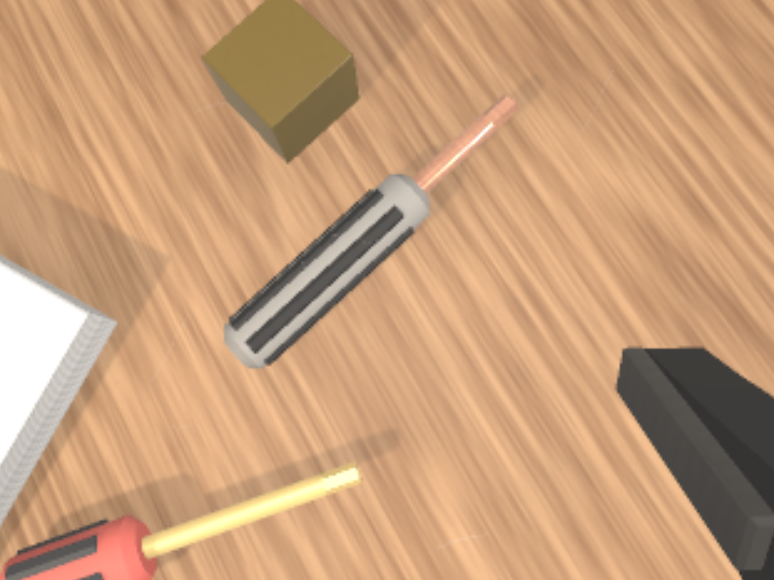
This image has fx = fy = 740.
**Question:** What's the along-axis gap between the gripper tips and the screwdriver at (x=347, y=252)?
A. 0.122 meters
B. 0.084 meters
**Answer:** A. 0.122 meters

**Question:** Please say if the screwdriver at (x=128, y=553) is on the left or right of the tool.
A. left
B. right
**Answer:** A. left

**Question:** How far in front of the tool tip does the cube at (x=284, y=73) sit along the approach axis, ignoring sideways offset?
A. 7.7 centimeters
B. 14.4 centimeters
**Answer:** B. 14.4 centimeters

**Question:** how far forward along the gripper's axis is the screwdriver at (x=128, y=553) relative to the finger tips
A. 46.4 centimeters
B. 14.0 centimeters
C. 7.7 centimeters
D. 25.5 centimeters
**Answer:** C. 7.7 centimeters

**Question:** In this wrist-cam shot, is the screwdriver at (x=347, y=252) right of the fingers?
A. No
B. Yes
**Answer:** B. Yes

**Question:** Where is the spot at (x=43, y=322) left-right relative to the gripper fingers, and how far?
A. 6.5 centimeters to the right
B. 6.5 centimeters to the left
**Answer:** B. 6.5 centimeters to the left

